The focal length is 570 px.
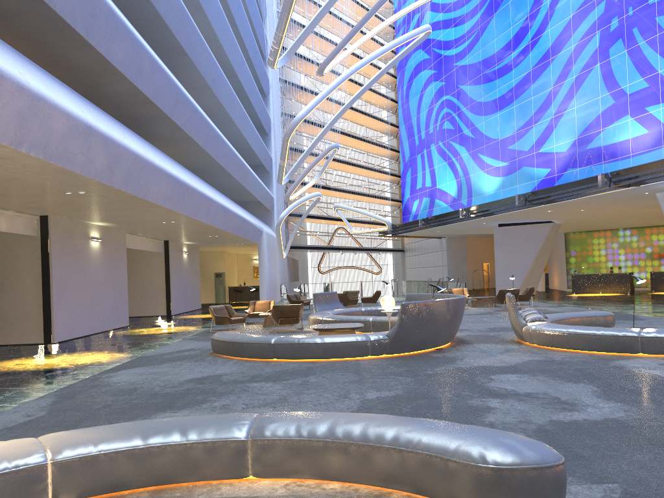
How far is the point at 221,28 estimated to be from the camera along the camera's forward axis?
2272 cm

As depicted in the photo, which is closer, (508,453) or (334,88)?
(508,453)

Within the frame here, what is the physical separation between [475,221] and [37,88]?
26664mm

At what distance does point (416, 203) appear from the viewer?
38.7 metres

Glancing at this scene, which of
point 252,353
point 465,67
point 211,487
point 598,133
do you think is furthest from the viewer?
point 465,67

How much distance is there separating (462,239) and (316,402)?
40206 mm

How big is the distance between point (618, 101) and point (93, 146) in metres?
19.2

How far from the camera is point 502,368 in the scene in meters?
8.74

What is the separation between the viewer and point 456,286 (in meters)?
41.4

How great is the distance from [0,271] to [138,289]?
10.8 meters

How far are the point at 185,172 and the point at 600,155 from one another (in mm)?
15900

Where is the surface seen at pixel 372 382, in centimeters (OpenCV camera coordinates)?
(56, 159, 800)

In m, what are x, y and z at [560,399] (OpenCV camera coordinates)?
(2.60, 1.49, 6.53)

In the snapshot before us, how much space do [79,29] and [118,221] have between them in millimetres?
8313

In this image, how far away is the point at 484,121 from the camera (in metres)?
30.4

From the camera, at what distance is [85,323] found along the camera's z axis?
17.3 m

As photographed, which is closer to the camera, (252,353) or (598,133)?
(252,353)

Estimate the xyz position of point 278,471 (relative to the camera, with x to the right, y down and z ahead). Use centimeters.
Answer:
(-39, 147, 418)

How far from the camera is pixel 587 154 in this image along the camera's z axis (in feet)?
75.9

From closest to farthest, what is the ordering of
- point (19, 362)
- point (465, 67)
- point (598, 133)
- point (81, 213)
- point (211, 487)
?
point (211, 487) < point (19, 362) < point (81, 213) < point (598, 133) < point (465, 67)

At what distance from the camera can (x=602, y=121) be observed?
22.3 metres

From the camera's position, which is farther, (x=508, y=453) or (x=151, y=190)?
(x=151, y=190)

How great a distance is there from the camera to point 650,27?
65.5ft
